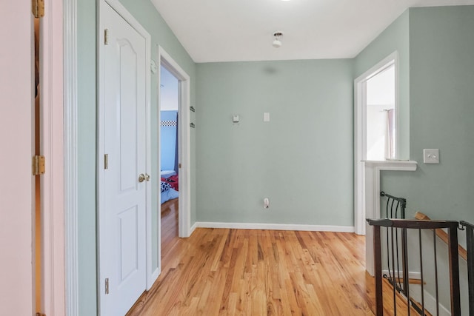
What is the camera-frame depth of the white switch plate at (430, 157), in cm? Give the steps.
Opposite edges: (423, 156), (439, 156)
Real span parallel to the image plane: about 15.0 cm
Span in the image = 439 - 423 = 16 px
Focal length: about 220 px
Distance from the camera = focal length * real span / span in the image = 220 * 15.0 / 16 = 206.2 cm
